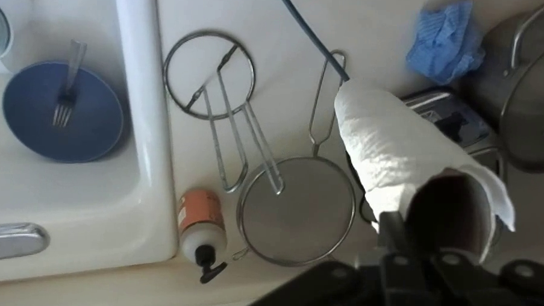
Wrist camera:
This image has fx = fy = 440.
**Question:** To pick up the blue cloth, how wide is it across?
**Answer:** 0.112 m.

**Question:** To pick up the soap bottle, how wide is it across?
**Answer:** 0.064 m.

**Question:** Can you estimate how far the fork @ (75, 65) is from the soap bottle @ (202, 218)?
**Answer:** 0.298 m.

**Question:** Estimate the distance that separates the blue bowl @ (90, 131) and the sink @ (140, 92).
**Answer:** 0.223 m.

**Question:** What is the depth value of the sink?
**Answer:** 0.589 m.

